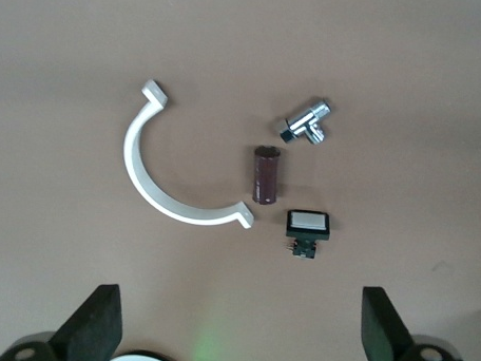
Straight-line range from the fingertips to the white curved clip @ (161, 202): 13.4 inches.
